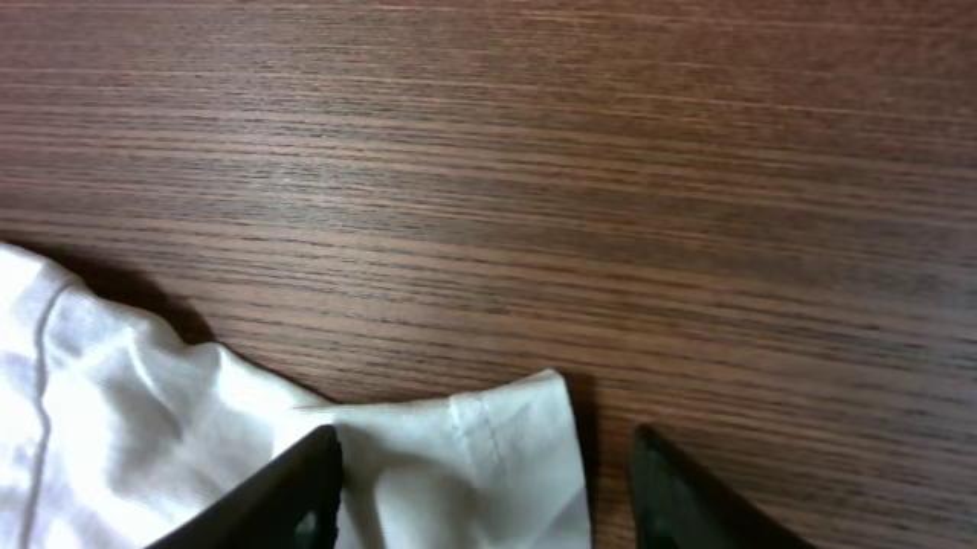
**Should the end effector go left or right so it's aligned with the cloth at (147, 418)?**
Left

